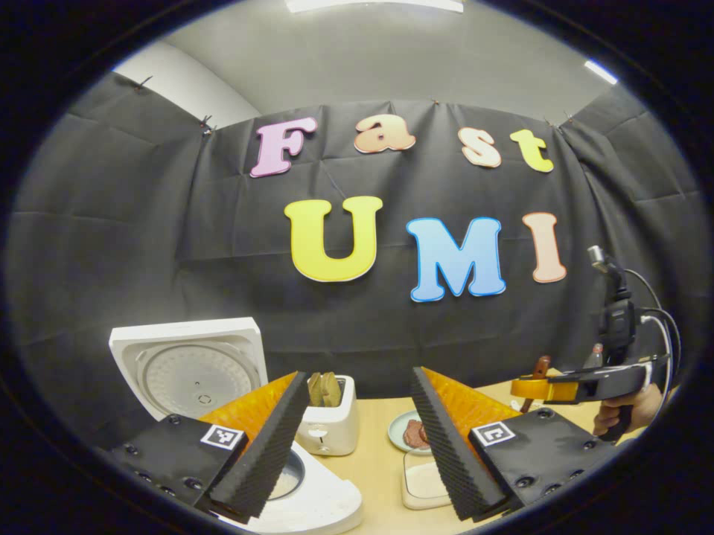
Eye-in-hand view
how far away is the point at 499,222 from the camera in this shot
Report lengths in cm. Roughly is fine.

76 centimeters

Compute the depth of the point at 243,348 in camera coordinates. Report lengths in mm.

334 millimeters

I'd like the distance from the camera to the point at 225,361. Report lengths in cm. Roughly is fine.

32 centimeters

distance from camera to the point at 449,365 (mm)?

755 millimeters

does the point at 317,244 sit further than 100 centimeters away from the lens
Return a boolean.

false

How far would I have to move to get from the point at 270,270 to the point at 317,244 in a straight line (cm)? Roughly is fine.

21 centimeters

